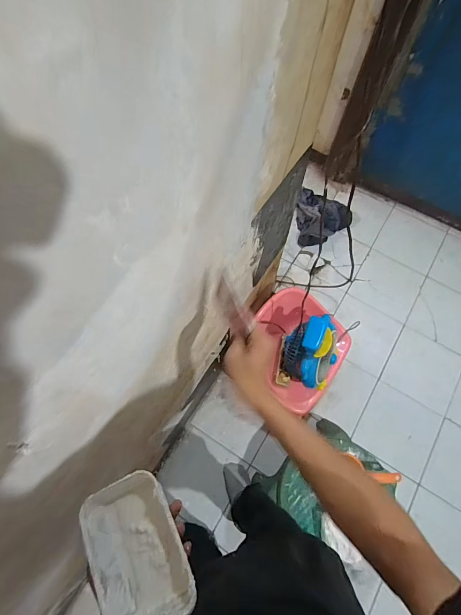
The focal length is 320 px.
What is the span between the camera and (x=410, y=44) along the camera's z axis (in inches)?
43.71

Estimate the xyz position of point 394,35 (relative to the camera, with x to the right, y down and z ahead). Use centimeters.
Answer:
(57.0, -94.2, 111.8)

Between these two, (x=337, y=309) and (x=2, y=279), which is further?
(x=337, y=309)

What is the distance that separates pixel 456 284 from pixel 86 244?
1.75 meters

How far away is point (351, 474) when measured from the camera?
400mm

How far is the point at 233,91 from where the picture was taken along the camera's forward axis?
32.2 centimetres

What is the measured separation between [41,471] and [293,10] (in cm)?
59.8

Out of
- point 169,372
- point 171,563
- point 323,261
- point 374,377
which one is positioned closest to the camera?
point 171,563

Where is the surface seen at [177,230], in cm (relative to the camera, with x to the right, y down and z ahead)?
(-6.2, -9.0, 37.7)

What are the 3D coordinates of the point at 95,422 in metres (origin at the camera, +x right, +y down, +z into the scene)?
(-0.194, 0.166, 0.465)

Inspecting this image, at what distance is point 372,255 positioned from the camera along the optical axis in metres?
1.53

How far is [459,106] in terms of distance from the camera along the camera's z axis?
1191 mm

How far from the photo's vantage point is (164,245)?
1.205ft

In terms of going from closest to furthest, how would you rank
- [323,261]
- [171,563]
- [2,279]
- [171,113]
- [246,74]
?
[2,279] < [171,113] < [246,74] < [171,563] < [323,261]

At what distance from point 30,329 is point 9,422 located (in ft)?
0.35

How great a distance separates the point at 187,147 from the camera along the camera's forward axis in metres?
0.31

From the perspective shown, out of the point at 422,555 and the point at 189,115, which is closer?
the point at 189,115

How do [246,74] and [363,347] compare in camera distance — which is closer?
[246,74]

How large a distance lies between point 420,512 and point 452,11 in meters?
1.76

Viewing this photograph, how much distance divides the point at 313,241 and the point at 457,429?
38.78 inches

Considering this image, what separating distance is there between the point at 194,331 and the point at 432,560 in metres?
0.49

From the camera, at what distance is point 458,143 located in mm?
1300

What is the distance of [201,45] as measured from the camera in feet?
0.82
